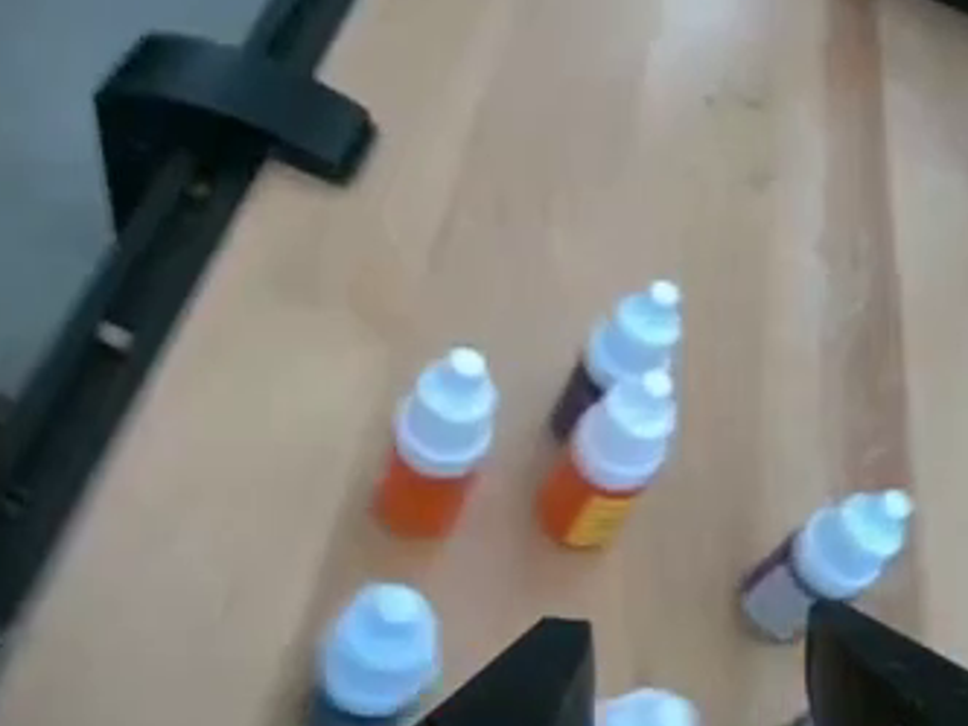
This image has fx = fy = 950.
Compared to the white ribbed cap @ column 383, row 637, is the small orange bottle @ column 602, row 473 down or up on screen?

up

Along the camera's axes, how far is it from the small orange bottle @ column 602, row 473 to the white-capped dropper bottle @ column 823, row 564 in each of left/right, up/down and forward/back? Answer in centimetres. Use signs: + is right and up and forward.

4.5, -1.8, 0.4

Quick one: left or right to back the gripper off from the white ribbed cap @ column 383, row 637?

right

